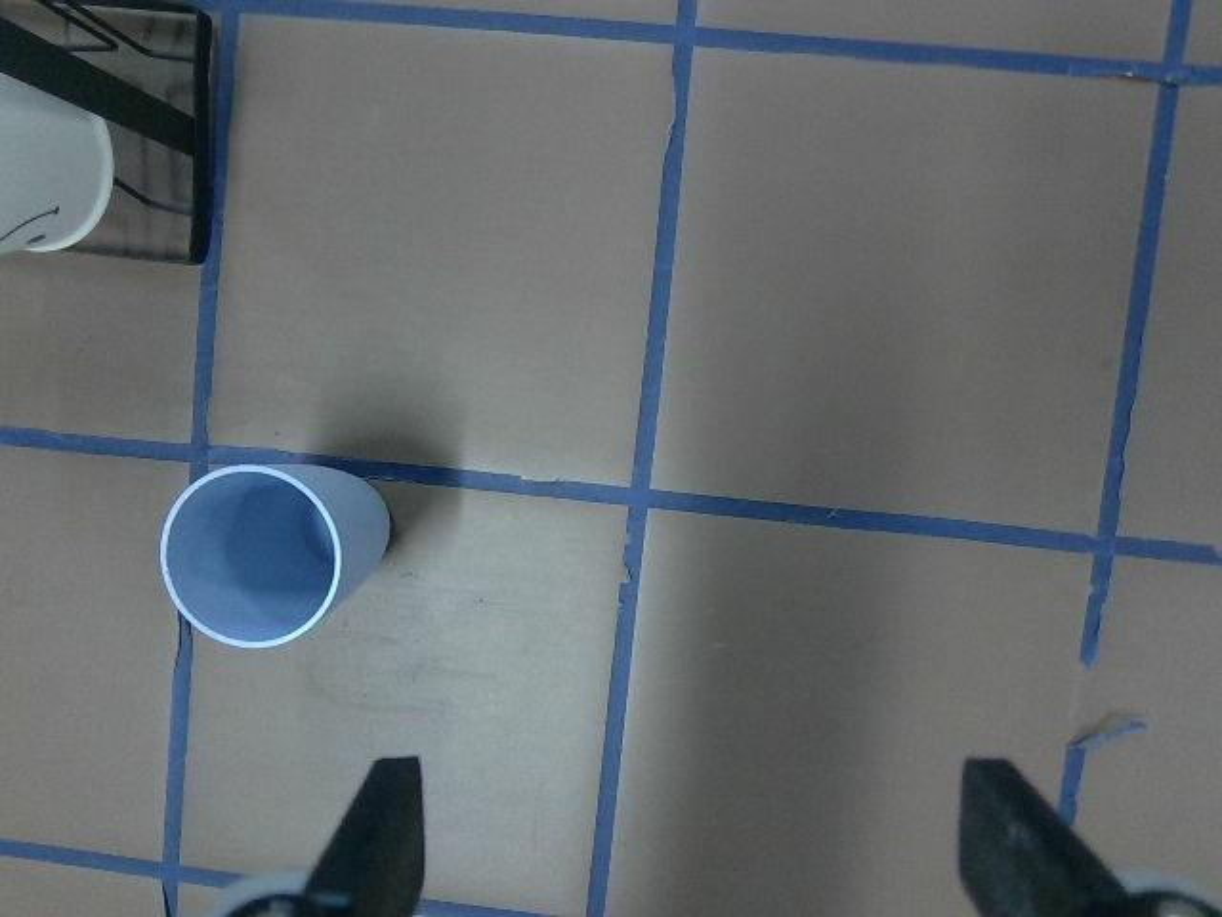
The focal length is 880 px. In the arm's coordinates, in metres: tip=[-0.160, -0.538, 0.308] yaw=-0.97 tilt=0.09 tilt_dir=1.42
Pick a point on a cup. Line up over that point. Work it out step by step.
Cup: at (58, 153)
Where the gripper would land: (678, 543)
Offset right in the image ≈ -0.255 m
Offset up in the image ≈ 0.177 m
Image right, in the arm's axes = (cos(yaw), sin(yaw)) = (cos(-0.97), sin(-0.97)) = (0.565, -0.825)
Image up, in the arm's axes = (-sin(yaw), cos(yaw)) = (0.825, 0.565)
Move = offset right * image right + offset up * image up = -0.255 * (0.565, -0.825) + 0.177 * (0.825, 0.565) = (0.002, 0.310) m
Goal = tip + move = (-0.160, -0.538) + (0.002, 0.310) = (-0.158, -0.228) m
Length of the move = sqrt(0.002^2 + 0.310^2) = 0.310 m
Lined up before moving (within 0.02 m)? 0.310 >= 0.02, so no
